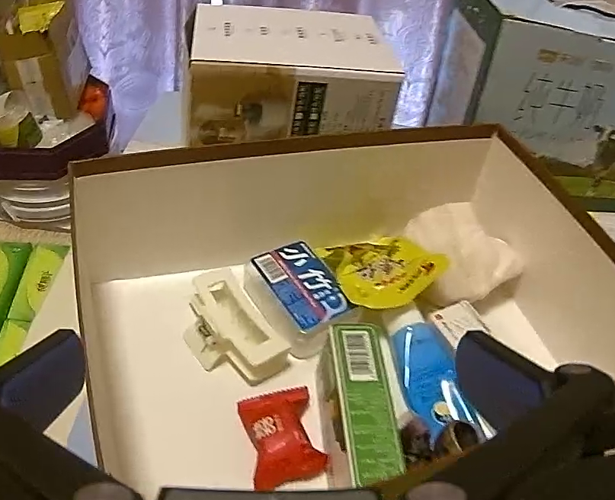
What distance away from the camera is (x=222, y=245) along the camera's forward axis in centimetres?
44.0

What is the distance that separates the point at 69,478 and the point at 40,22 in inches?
38.90

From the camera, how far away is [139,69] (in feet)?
4.942

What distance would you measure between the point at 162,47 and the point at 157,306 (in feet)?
4.065

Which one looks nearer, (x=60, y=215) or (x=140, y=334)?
(x=140, y=334)

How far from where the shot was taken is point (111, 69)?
1494mm

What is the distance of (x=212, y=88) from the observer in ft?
1.473

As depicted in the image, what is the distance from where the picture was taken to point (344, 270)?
43.2 cm

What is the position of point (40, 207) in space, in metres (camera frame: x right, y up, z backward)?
(-0.497, 0.073, -0.978)

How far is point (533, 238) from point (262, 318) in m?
0.227

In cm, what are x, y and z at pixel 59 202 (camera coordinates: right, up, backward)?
(-45.6, 8.3, -97.8)

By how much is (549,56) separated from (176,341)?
0.391 m

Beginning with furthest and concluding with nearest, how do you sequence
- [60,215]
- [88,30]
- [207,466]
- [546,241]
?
[88,30] > [60,215] > [546,241] > [207,466]

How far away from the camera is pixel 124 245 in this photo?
1.329 feet

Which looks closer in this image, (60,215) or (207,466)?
(207,466)

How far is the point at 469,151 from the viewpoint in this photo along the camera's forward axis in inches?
18.25

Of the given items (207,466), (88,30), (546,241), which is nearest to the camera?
(207,466)

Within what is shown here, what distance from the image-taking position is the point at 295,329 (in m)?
0.391

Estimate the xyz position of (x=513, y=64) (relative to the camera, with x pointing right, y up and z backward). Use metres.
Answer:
(0.182, 0.158, -0.455)

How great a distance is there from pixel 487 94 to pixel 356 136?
0.151m

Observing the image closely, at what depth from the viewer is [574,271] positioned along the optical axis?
40.0 centimetres

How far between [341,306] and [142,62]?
132.1 cm

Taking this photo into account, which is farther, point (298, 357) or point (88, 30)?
point (88, 30)
